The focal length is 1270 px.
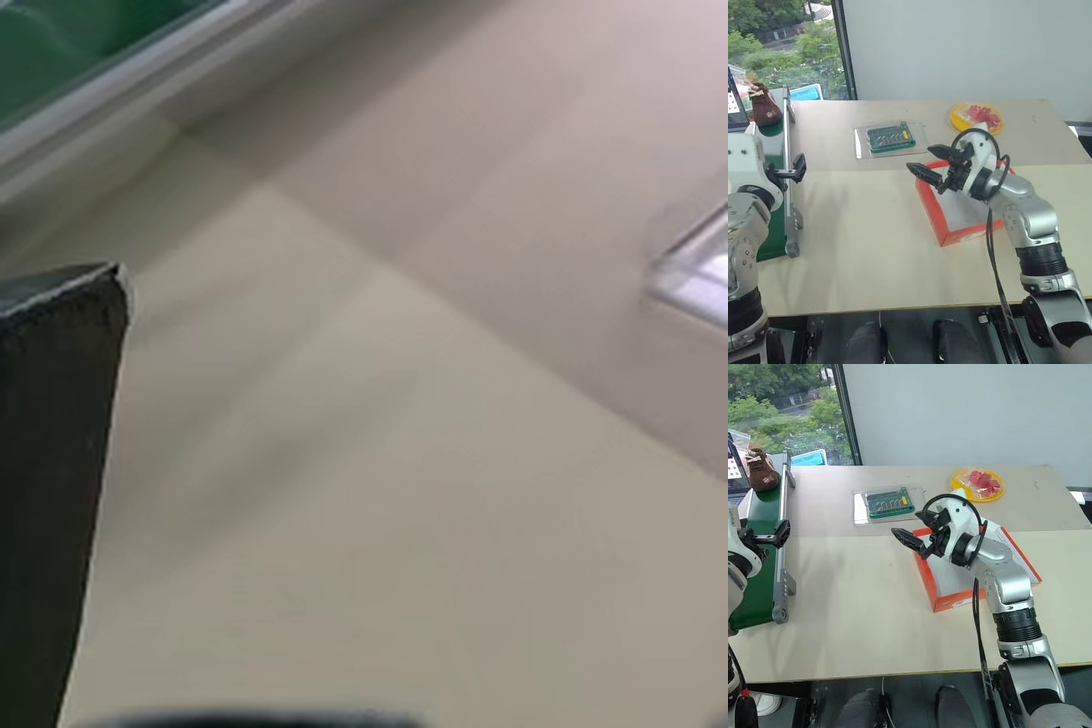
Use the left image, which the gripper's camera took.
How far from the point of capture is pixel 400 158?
1.703 feet

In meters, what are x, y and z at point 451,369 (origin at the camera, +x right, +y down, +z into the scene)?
(0.029, 0.001, 0.410)

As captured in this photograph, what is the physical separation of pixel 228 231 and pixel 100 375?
1.312 ft

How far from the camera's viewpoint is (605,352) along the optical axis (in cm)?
40.7

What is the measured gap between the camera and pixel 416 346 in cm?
42.2

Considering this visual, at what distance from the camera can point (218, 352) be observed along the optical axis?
1.426 feet

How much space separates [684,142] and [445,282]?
12.9 centimetres

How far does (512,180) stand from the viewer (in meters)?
0.494

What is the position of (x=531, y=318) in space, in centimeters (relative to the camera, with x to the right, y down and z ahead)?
(5.7, -1.6, 42.5)

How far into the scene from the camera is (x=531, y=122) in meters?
0.530

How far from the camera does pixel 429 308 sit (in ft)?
1.438

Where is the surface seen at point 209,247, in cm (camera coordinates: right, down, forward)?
(-5.9, -4.5, 48.6)

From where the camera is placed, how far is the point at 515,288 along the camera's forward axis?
44.0 centimetres

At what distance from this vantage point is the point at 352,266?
0.464 m
